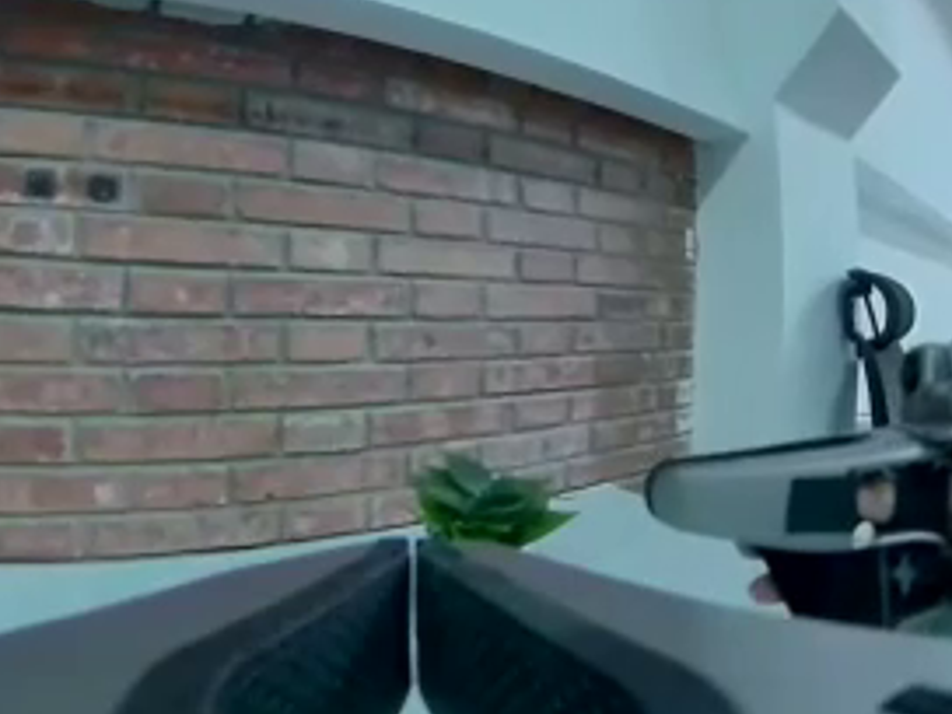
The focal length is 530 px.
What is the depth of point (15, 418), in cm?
49.7
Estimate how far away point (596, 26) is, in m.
0.731
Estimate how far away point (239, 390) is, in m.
0.616
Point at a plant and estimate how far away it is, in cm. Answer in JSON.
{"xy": [470, 505], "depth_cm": 47.8}
